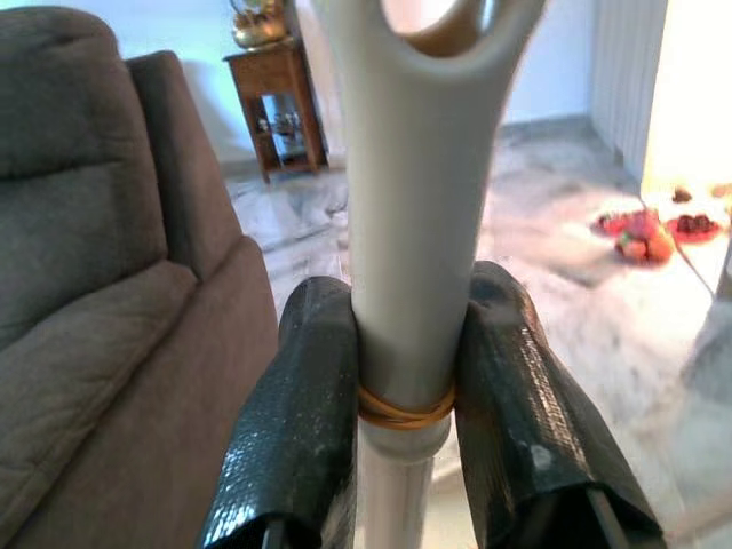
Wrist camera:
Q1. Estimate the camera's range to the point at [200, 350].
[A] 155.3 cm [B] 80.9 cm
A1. B

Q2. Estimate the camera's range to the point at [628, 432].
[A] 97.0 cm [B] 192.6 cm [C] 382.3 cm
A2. A

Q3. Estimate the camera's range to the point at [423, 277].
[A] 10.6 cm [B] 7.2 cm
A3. B

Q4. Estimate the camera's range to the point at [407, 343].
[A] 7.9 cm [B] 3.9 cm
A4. A

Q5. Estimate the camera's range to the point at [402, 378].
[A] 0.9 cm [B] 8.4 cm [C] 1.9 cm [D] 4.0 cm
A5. B

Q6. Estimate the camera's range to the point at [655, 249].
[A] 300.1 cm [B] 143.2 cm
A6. B

